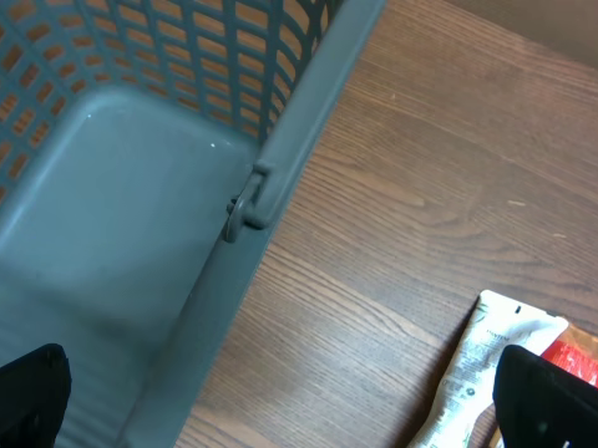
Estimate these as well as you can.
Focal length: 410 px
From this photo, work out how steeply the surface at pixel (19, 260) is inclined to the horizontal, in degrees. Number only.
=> 3
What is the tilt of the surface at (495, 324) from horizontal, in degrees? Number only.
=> 34
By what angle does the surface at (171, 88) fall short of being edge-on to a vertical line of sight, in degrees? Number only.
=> 7
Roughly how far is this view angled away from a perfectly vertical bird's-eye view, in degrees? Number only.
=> 16
